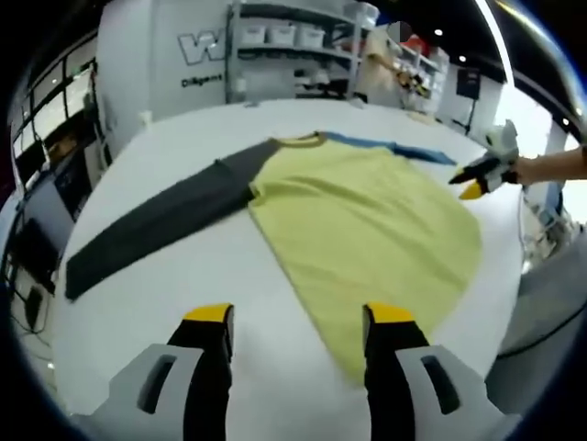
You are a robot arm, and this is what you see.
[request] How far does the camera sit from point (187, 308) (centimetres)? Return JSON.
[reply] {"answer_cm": 16.7}
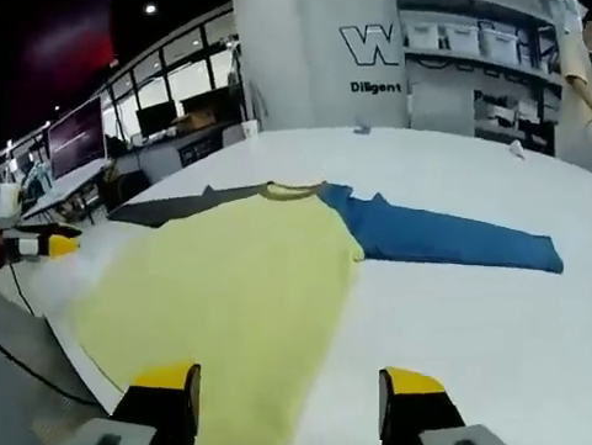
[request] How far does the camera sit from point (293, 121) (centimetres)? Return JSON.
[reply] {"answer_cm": 264.9}
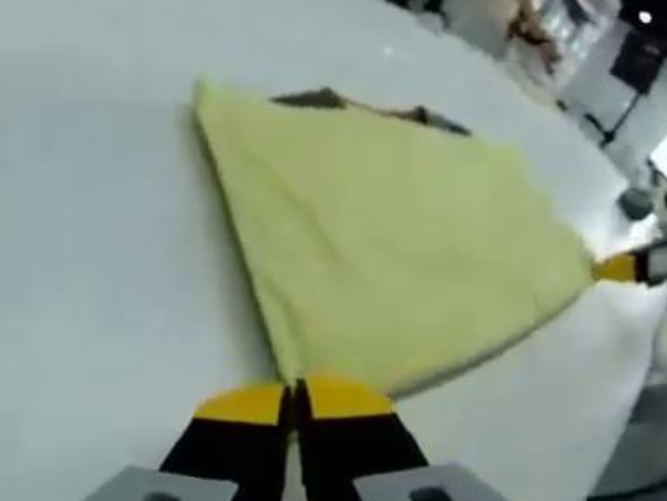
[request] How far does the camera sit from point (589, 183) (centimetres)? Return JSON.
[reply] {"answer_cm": 69.5}
